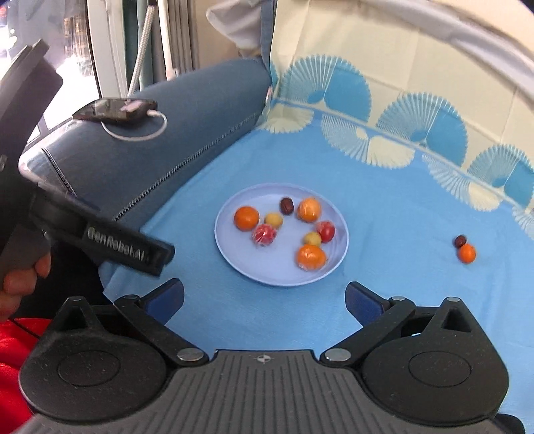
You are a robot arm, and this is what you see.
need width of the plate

20.0 cm

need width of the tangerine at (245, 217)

3.9 cm

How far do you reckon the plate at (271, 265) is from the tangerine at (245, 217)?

8.3 cm

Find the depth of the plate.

34.6 cm

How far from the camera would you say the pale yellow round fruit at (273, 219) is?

38.3 cm

